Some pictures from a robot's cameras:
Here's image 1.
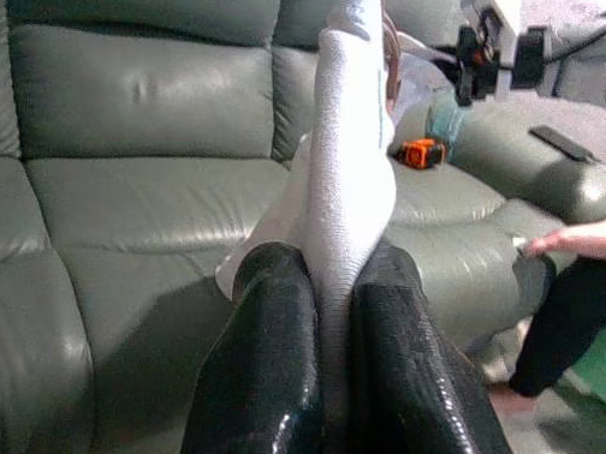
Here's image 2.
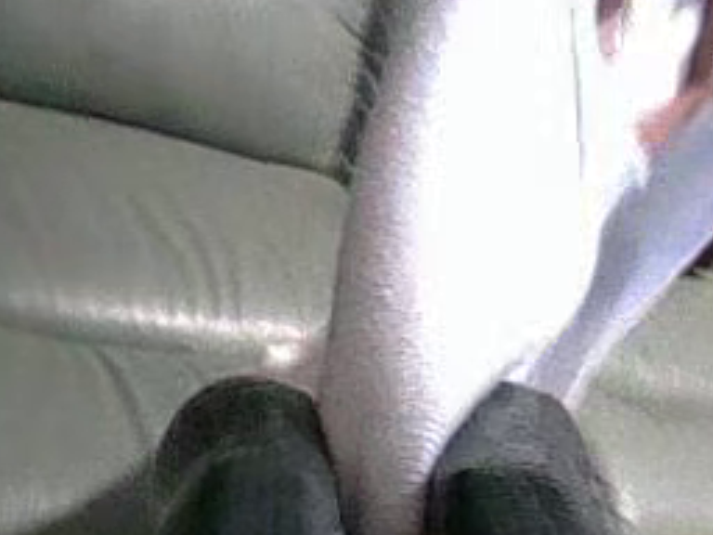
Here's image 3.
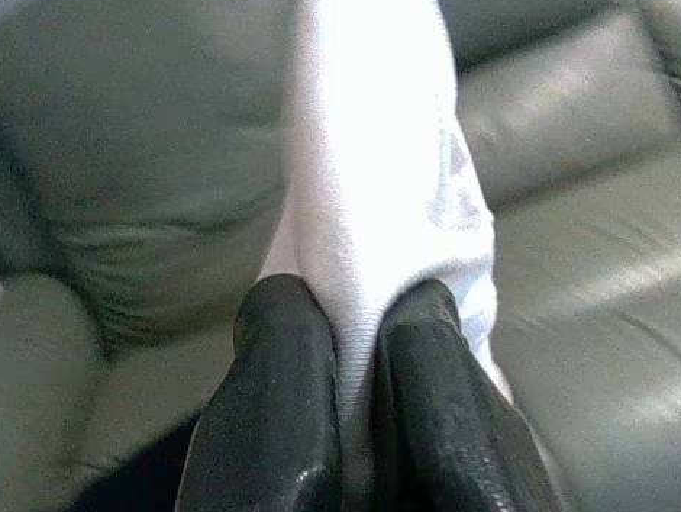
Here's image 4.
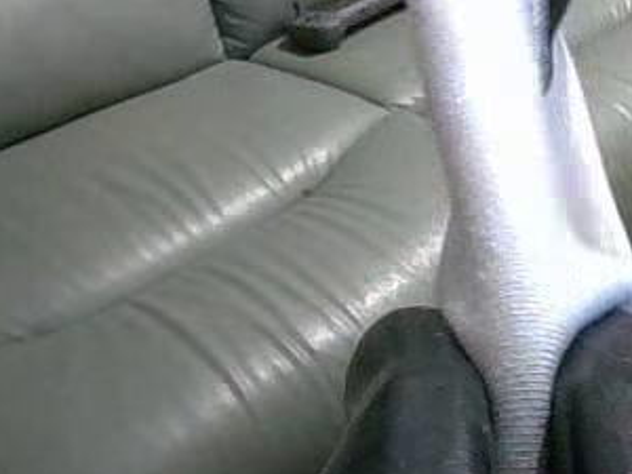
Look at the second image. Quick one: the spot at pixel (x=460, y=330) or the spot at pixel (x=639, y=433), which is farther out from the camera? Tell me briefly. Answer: the spot at pixel (x=639, y=433)
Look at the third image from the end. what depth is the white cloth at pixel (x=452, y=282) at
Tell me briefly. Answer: I'd estimate 3.3 in.
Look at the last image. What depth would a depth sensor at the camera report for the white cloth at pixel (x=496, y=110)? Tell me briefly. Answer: It's about 3.4 in away.
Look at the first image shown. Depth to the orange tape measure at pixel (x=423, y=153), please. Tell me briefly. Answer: It's about 50.7 in away.
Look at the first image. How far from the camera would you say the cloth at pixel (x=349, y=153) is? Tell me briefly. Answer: That's 3.5 in.
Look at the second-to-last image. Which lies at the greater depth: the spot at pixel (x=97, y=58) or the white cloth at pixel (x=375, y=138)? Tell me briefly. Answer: Probably the spot at pixel (x=97, y=58).
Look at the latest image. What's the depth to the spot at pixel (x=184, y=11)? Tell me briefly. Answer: It's roughly 41.3 in from the lens.
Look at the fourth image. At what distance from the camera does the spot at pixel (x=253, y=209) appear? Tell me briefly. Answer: Around 32.5 in.
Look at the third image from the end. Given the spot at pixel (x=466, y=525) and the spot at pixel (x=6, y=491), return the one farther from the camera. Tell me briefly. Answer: That's the spot at pixel (x=6, y=491).
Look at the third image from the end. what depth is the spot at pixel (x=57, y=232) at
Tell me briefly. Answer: 30.8 in, roughly.
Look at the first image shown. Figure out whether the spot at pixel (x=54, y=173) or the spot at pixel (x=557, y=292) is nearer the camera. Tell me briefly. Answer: Looks like the spot at pixel (x=54, y=173).
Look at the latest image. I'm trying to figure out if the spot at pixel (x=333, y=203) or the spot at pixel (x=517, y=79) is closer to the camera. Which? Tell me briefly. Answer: Looks like the spot at pixel (x=517, y=79).
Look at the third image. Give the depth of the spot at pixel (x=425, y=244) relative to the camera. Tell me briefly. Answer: Around 3.4 in.
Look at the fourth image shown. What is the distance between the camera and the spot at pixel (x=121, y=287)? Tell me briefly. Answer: About 29.7 in from the camera.
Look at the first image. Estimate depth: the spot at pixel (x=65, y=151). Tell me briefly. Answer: Approximately 33.7 in.
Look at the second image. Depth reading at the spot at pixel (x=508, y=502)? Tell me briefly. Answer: 2.7 in or so.
